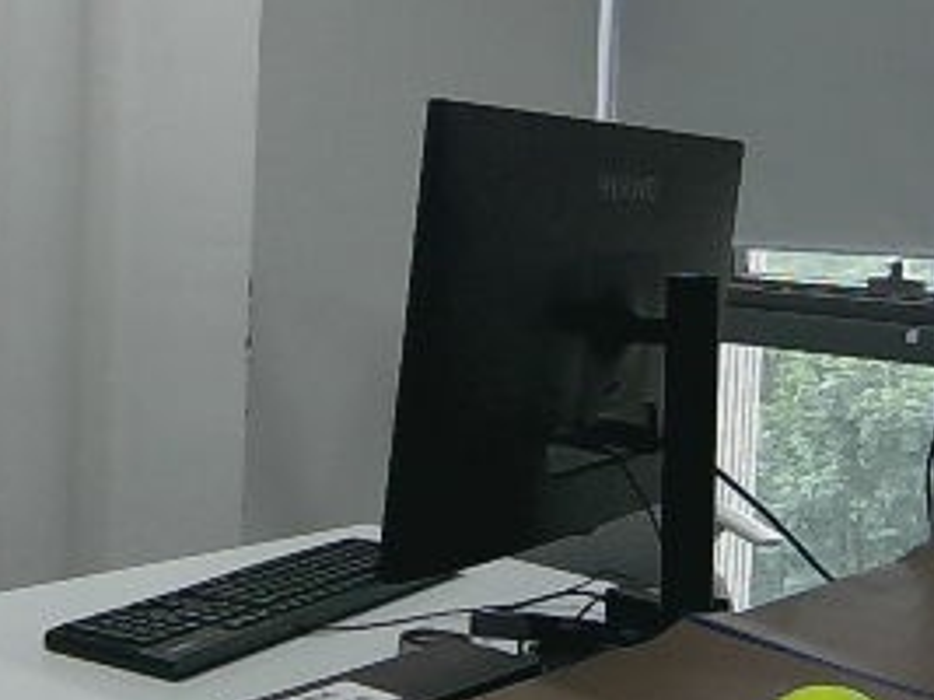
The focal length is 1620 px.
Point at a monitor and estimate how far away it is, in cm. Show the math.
Pixel: (571, 236)
Endpoints: (548, 541), (594, 120)
Size in pixels = √((594 − 548)² + (541 − 120)²) = 424 px
True size ≈ 31.4 cm
Depth = focal length × true size / size in pixels = 1620 × 31.4 / 424 = 120.0 cm
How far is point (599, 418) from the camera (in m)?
1.250
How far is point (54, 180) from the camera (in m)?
2.581
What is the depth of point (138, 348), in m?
2.542
